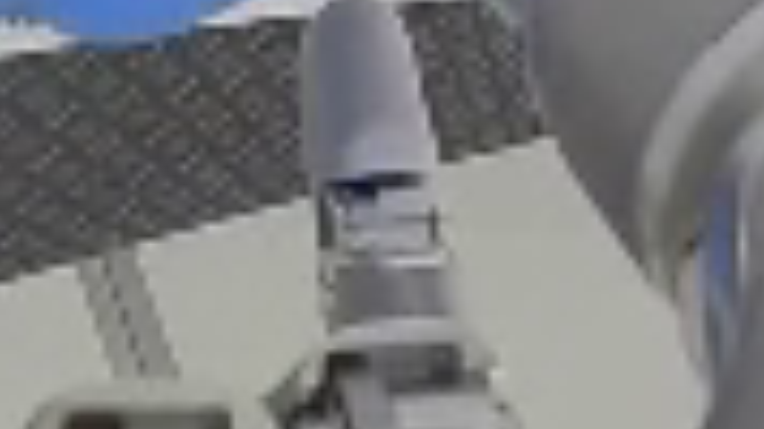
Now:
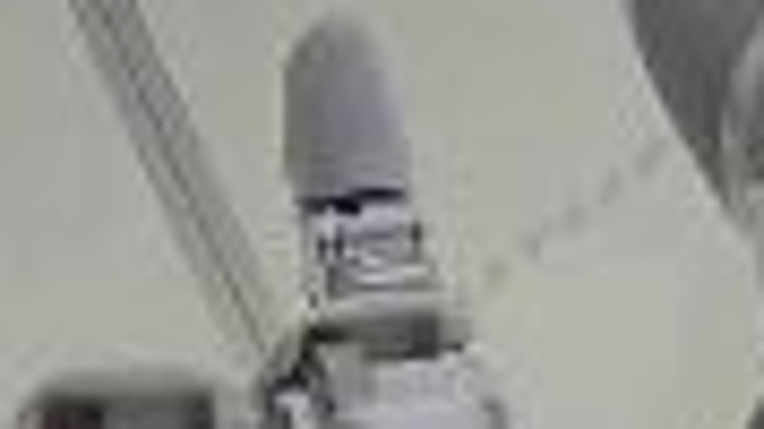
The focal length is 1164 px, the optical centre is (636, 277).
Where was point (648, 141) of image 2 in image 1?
out of view
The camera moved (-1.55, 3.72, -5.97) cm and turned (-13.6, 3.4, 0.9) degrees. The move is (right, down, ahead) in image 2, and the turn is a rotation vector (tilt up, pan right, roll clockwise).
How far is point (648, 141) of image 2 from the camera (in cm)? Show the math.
Same point in image 1: out of view, so can't triangulate
Depth by eye ≈ 138.7 cm
